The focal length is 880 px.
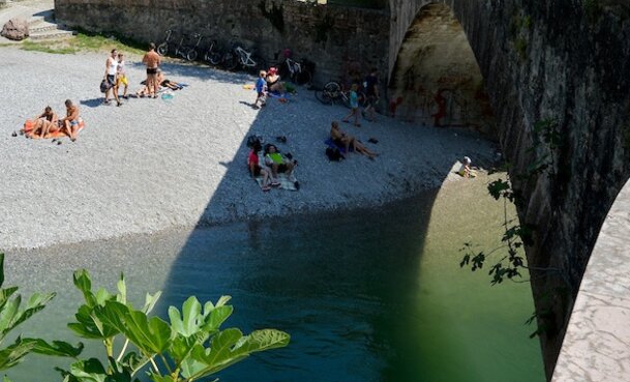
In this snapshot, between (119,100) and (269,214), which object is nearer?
(269,214)

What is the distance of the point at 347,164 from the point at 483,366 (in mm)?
7846

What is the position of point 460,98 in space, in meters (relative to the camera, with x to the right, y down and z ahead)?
(3.57, -2.29, 22.42)

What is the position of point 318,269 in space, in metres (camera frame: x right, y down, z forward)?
(0.04, 1.40, 15.85)

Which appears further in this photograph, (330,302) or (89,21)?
(89,21)

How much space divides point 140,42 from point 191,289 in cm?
1442

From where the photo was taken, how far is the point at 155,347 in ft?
8.90

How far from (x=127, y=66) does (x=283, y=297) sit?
41.6 feet

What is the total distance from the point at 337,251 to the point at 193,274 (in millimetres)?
2921

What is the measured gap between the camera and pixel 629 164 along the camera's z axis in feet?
19.1

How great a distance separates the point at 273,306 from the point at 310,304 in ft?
2.10

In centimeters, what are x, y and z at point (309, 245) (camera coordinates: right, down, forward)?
(-12, 104, 1680)

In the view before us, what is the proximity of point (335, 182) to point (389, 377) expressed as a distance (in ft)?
23.8

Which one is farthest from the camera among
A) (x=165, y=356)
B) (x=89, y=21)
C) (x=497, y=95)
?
(x=89, y=21)

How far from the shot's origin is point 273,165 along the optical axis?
19.0 metres

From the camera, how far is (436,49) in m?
20.2

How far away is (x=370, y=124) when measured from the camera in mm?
22279

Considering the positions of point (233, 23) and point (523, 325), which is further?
point (233, 23)

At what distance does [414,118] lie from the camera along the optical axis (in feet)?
74.4

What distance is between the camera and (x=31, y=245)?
51.4 ft

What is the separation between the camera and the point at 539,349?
1395cm

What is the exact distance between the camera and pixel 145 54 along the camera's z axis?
1004 inches

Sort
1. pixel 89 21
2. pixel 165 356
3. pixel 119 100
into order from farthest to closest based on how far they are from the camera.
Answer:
pixel 89 21 > pixel 119 100 > pixel 165 356
